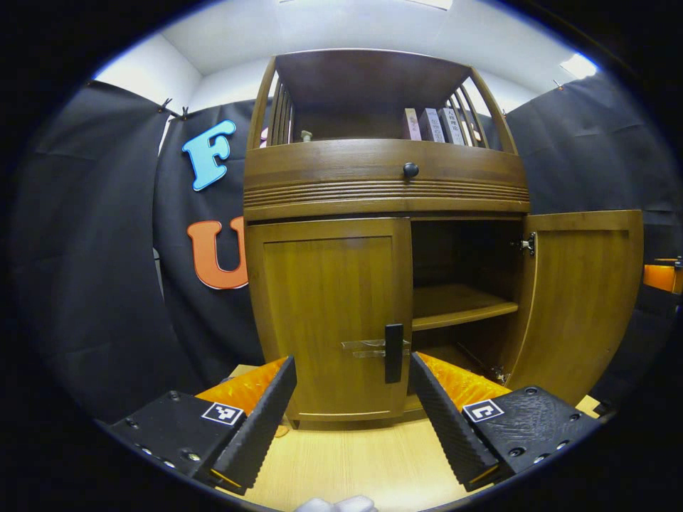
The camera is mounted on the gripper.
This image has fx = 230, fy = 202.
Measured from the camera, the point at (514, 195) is 33.4 cm away.
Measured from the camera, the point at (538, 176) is 73.0 cm away.
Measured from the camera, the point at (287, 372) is 12.8 cm away.
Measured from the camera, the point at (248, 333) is 79.6 cm away.
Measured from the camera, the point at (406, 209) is 33.9 cm away.
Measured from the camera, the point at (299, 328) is 36.0 cm away.
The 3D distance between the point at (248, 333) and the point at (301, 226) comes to 67.7 cm.
